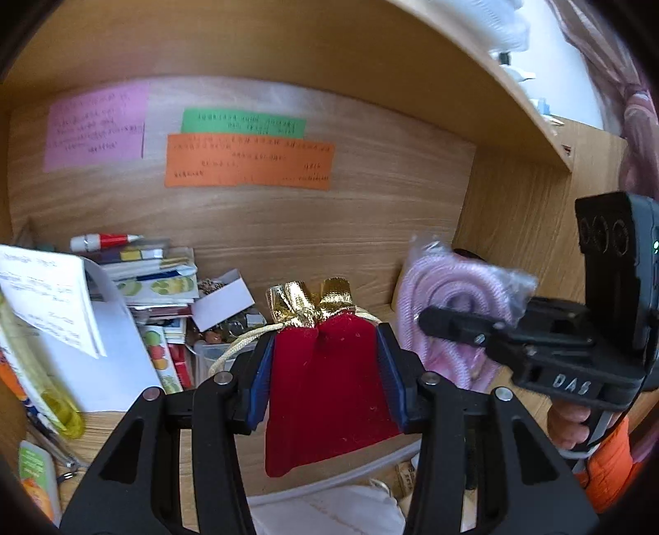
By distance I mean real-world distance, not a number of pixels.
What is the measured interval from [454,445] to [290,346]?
71 millimetres

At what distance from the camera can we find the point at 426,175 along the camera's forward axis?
0.399 m

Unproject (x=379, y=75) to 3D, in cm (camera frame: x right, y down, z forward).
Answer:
(4.5, -17.2, 17.7)

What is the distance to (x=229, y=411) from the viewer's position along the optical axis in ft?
0.210

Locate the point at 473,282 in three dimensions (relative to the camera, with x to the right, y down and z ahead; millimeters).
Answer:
(78, 9, 122)

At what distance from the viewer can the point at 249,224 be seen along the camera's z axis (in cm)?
30.5

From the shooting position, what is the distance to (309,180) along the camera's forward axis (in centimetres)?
31.5

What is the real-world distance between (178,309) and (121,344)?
67 millimetres

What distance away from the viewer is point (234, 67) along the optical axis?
177mm

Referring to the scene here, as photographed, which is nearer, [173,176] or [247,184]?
[173,176]

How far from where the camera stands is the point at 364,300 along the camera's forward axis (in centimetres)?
46.1

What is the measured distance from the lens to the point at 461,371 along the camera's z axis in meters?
0.135

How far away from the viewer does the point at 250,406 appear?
0.068m

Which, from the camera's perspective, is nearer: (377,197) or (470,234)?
(377,197)

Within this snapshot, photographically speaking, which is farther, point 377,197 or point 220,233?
point 377,197

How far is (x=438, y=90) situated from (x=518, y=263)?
13.87 inches

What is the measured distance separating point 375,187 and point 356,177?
3.8 centimetres
